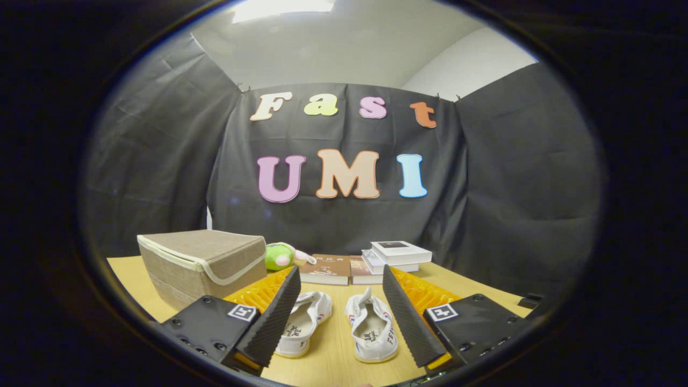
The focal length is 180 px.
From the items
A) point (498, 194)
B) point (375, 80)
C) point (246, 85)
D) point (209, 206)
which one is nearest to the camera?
point (498, 194)

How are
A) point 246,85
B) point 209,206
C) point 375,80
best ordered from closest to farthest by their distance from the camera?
point 209,206, point 246,85, point 375,80

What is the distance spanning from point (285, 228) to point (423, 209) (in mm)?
861

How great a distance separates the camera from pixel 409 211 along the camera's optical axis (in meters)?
1.040

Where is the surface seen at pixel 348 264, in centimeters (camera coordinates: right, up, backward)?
(0.1, -28.8, -65.2)

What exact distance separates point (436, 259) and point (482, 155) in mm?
878

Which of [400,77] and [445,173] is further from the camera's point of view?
[400,77]

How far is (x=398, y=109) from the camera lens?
1.120 metres

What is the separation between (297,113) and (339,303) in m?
1.291

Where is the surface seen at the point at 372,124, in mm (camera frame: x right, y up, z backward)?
(172, 593, -1102)

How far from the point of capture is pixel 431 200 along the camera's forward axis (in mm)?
1031

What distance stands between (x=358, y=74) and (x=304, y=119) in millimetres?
1345

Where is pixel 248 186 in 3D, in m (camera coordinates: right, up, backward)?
(-0.646, 0.101, -1.019)

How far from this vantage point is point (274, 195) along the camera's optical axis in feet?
3.392

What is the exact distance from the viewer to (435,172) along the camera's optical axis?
3.476 ft

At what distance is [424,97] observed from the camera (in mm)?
1150

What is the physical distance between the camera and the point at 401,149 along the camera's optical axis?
1.092m

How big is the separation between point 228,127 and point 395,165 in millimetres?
1294

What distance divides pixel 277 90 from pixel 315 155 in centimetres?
84.9

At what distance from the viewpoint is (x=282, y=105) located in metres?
1.100

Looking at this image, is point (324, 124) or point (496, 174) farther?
point (324, 124)

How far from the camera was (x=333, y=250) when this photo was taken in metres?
1.028

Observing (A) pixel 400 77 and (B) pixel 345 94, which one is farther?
(A) pixel 400 77
